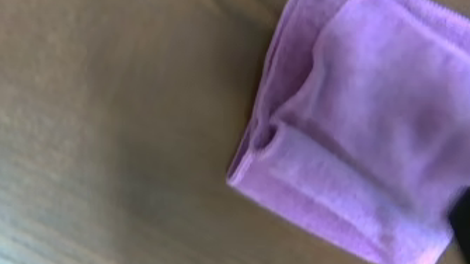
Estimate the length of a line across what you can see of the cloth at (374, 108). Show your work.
Physical size ≈ 16.1 cm
Edge pixels: (312, 233), (430, 0)
Size in the image = √((430 − 312)² + (233 − 0)²) = 261 px
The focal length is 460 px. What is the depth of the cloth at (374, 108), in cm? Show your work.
Depth = focal length × physical size / size in the image = 460 × 16.1 / 261 = 28.4 cm
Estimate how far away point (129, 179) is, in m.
0.254
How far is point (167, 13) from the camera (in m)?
0.262
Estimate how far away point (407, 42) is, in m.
0.267
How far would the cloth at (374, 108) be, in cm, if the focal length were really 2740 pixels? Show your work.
Depth = focal length × physical size / size in the image = 2740 × 16.1 / 261 = 169.0 cm
